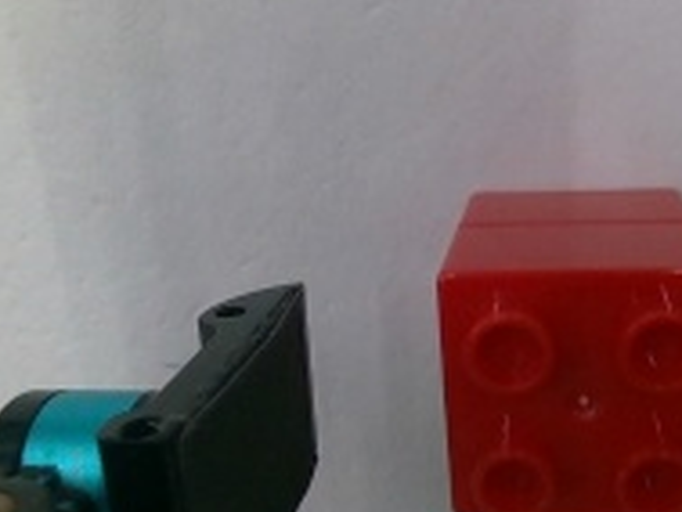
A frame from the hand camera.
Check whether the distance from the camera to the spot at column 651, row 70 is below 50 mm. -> no
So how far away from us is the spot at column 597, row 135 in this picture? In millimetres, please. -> It's 112 mm away.
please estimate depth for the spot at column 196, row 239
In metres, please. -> It's about 0.134 m away.
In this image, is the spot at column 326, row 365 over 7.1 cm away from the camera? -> yes
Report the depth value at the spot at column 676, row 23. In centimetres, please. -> About 10.5 cm from the camera.
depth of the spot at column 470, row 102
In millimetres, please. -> It's about 116 mm away.
